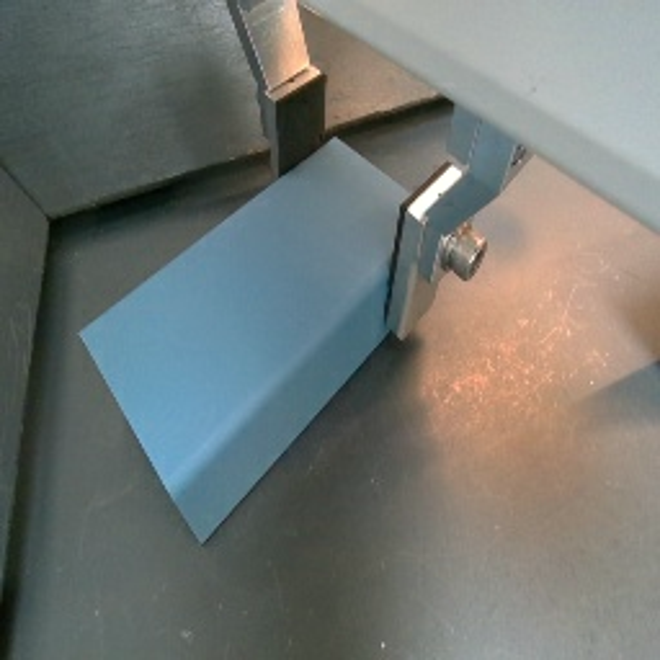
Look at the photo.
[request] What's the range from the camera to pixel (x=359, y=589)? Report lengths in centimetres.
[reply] 10.6 cm.
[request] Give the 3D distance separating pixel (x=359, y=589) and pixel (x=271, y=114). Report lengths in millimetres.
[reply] 119 mm.
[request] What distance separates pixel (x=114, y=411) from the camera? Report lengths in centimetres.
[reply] 13.6 cm.
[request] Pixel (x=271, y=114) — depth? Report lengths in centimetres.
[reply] 14.5 cm.
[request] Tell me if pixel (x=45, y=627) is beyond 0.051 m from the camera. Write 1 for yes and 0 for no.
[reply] 1
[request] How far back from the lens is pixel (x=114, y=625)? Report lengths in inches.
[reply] 4.1 in.
